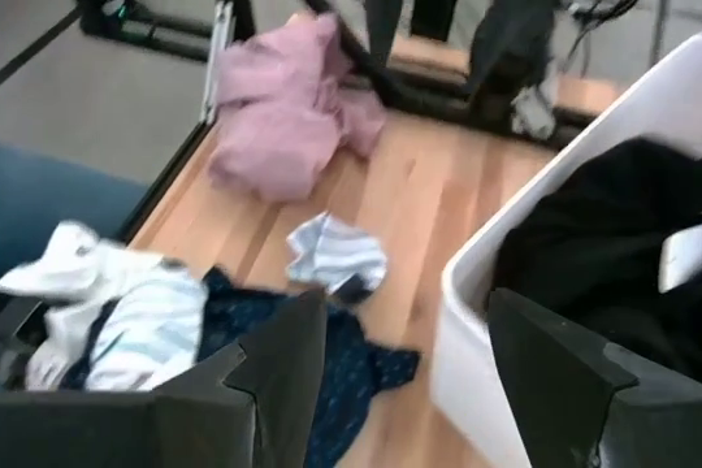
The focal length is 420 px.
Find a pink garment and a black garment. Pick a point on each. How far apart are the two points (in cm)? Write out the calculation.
Pink garment: pixel (291, 116), depth ~ 44.9 cm
Black garment: pixel (577, 260), depth ~ 24.4 cm
Gap across the image ~ 24.7 cm
Depth gap = 44.9 - 24.4 = 20.5 cm
Distance = sqrt(gap across the image**2 + depth gap**2) = sqrt(24.7**2 + 20.5**2) = 32.1 cm
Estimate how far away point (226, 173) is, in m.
0.457
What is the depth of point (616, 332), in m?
0.226
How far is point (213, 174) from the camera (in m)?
0.456
